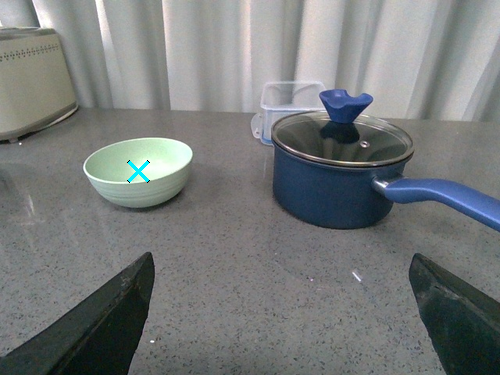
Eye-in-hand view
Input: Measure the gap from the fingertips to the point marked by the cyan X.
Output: 0.398 metres
